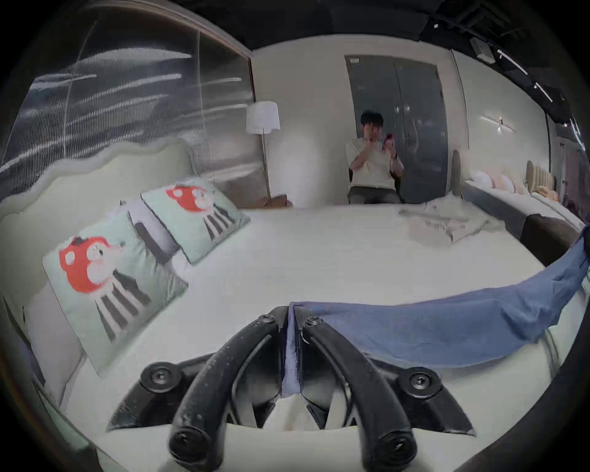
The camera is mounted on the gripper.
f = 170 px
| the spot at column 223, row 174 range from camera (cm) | 155.9 |
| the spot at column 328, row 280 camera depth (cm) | 44.0 |
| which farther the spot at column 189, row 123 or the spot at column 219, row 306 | spot at column 189, row 123 |
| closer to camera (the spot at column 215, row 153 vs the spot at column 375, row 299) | spot at column 375, row 299 |
